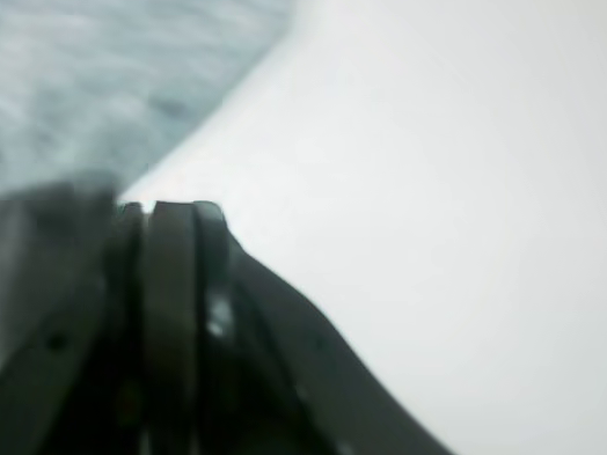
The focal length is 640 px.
[request] Which one is closer up, the surface at (538,241) or the surface at (31,424)?
[reply] The surface at (31,424)
[request] The surface at (578,12) is how far from the camera? In millimetres, please.
[reply] 166 millimetres
[request] The surface at (592,185) closer than 100 millimetres to the lens? (yes/no)
[reply] No
[request] How far are the surface at (538,241) and the surface at (366,224) from each other? In millimetres, please.
[reply] 47 millimetres
